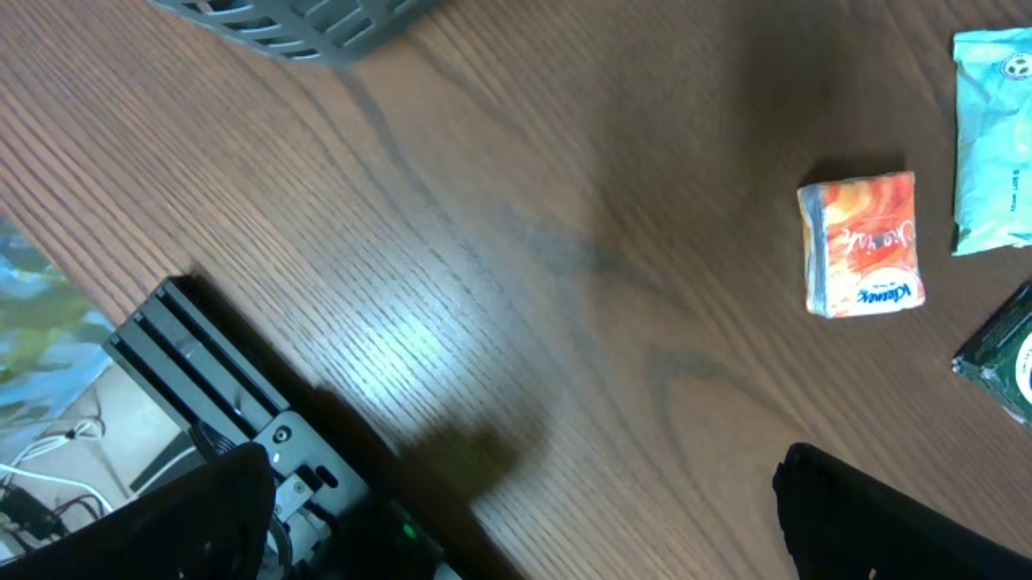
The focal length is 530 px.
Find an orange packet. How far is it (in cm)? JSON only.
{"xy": [858, 210], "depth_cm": 26.9}
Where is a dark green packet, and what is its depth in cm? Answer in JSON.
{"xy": [994, 355], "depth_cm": 28.7}
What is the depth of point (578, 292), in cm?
31.2
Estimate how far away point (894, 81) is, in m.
0.295
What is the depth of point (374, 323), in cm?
32.0
